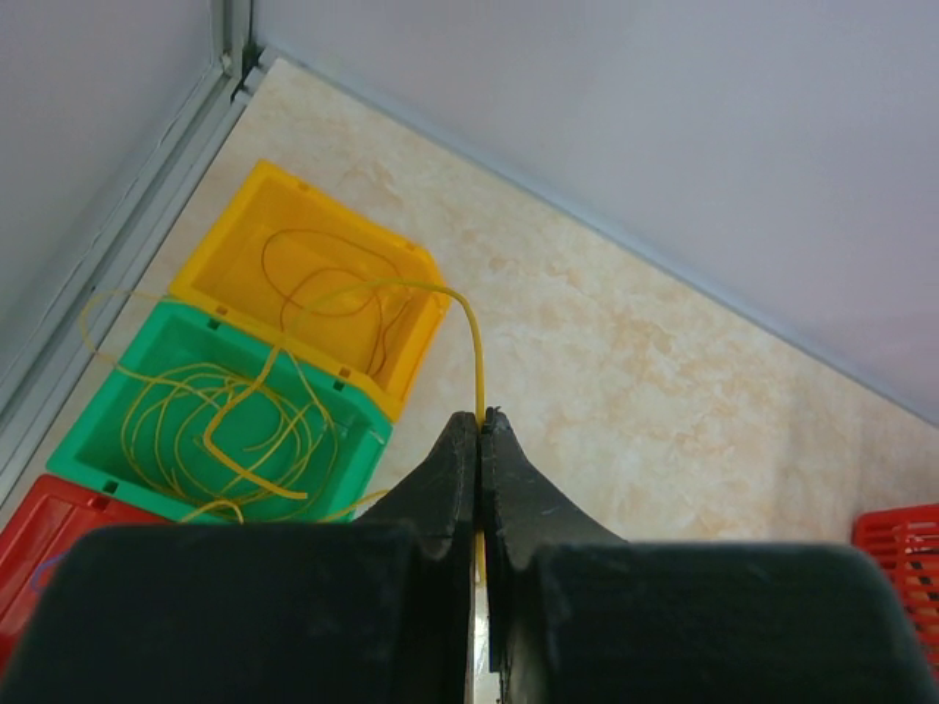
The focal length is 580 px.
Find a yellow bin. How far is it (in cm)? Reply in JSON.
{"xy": [285, 245], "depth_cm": 47.5}
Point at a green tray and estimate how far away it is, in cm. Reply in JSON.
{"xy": [178, 336], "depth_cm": 38.9}
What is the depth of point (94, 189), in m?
0.44
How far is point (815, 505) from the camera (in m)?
0.65
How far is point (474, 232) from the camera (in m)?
0.56
